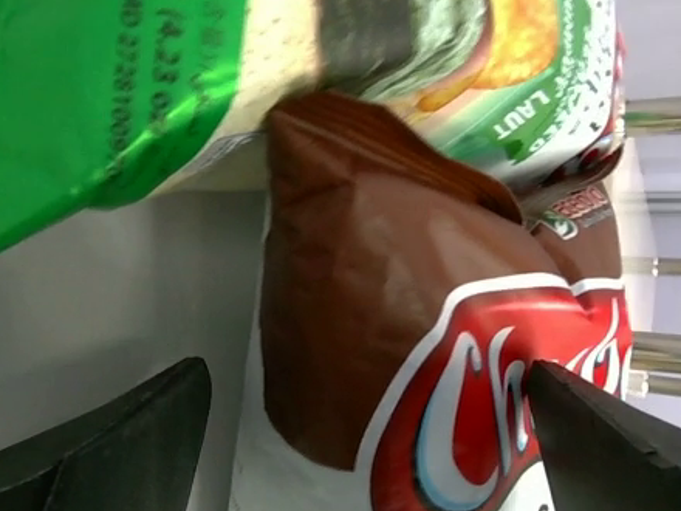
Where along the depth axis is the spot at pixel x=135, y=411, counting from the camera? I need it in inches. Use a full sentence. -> The camera sees the spot at pixel x=135, y=411 at a depth of 4.2 in.
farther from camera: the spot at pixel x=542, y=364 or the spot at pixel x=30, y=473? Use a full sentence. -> Comparing the spot at pixel x=542, y=364 with the spot at pixel x=30, y=473, the object at greater depth is the spot at pixel x=542, y=364.
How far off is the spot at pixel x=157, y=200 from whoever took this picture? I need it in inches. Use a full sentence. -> Measured from the camera, the spot at pixel x=157, y=200 is 6.2 in away.
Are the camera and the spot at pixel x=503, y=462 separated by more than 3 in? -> yes
